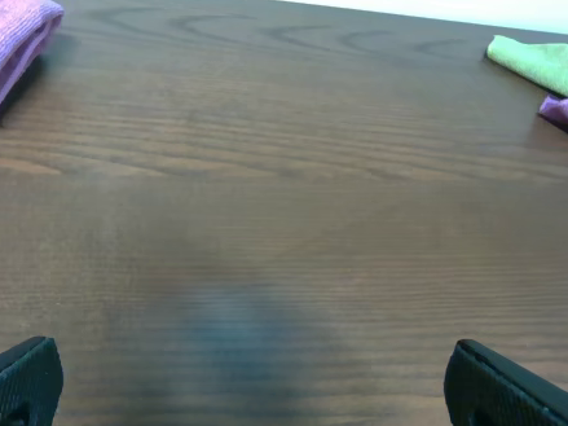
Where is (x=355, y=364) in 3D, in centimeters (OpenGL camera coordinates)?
(4.0, -8.6, -24.2)

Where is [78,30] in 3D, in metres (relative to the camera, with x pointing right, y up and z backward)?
(-0.213, 0.189, -0.416)

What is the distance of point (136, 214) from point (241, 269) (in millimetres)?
81

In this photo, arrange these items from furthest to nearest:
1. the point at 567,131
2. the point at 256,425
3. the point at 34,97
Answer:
1. the point at 567,131
2. the point at 34,97
3. the point at 256,425

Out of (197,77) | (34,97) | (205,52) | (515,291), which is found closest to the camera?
(515,291)

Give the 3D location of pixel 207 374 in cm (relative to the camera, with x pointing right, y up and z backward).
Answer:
(-4.1, -8.5, -21.8)

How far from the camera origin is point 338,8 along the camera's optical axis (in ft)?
1.95

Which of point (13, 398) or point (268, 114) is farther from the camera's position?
point (268, 114)

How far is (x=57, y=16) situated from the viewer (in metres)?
0.34

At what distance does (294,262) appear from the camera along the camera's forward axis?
280 millimetres

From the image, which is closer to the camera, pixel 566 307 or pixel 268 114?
pixel 566 307

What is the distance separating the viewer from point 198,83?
1.300ft

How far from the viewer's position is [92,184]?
285mm

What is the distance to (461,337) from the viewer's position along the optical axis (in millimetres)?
271

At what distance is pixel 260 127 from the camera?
1.217ft

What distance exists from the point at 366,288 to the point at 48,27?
1.066ft

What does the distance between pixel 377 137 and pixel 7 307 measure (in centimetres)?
32.2

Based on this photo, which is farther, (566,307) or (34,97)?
(34,97)

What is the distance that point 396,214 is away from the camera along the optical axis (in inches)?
13.14

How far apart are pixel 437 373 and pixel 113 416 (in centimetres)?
17.9

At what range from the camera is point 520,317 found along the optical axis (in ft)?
0.96

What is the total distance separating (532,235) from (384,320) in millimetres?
170

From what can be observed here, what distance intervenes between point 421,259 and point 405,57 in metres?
0.32
